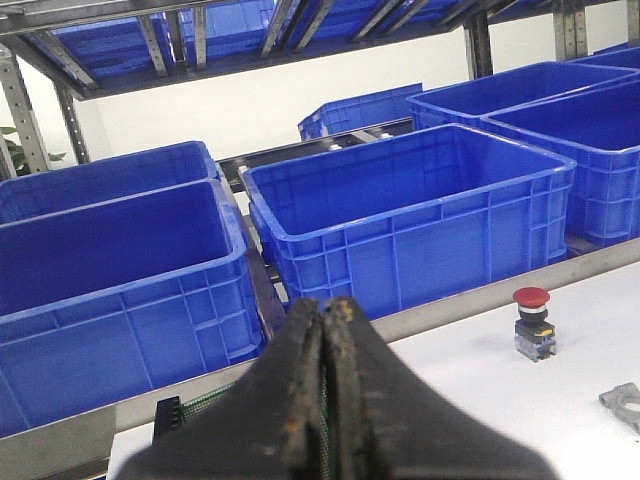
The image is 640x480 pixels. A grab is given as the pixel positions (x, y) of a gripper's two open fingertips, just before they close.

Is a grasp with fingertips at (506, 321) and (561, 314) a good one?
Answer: Yes

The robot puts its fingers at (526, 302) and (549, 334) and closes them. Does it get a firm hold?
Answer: Yes

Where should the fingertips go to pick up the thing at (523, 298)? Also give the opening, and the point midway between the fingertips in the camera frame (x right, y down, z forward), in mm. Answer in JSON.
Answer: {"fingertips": [[505, 318], [562, 319]], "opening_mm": 60, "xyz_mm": [243, 116, 566]}

